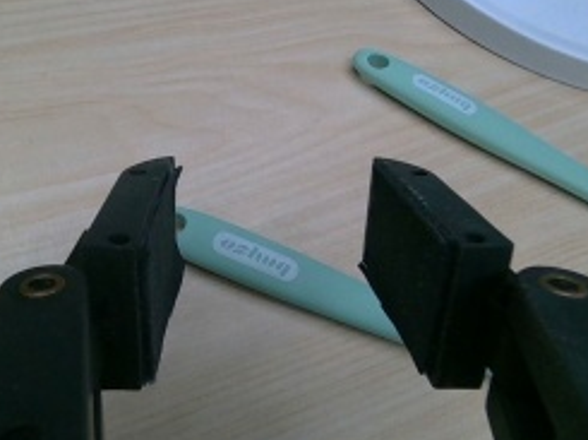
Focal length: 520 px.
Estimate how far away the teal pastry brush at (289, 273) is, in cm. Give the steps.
True span ≈ 1.3 cm
Edge pixels: (279, 298), (298, 254)
Apparent span = √((298 - 279)² + (298 - 254)²) = 48 px
Depth = focal length × true span / apparent span = 520 × 1.3 / 48 = 14.1 cm
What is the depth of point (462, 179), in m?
0.175
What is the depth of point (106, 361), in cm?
8.2
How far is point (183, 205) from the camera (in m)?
0.156
